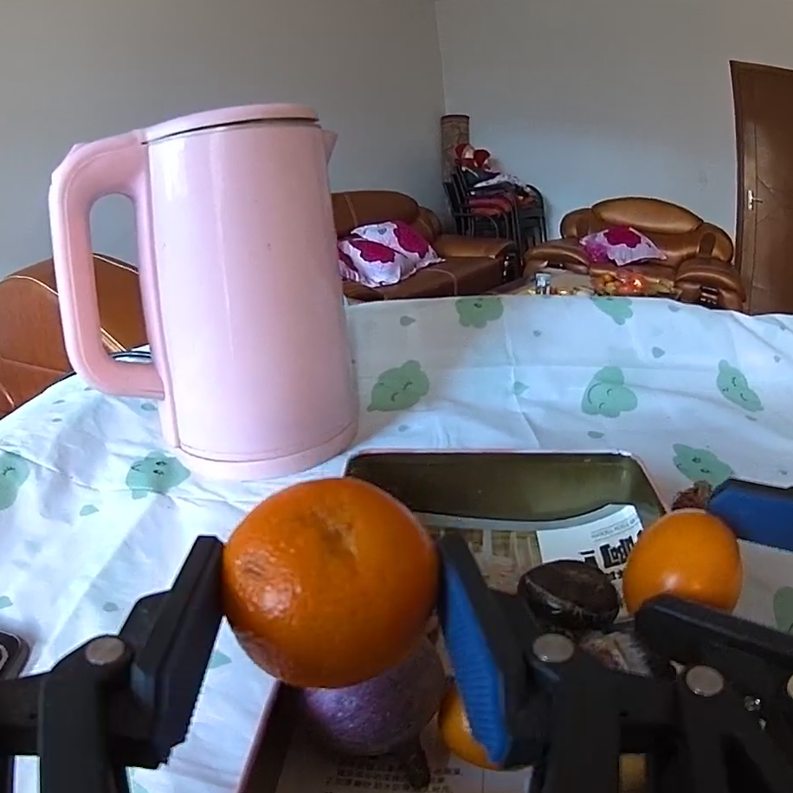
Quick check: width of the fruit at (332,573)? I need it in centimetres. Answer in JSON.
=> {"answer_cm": 4.3}
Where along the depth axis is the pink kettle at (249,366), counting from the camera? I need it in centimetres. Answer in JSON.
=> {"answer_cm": 31.7}
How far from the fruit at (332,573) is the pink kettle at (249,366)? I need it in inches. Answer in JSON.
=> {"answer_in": 9.2}
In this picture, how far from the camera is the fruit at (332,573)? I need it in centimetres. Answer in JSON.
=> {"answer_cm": 9.6}
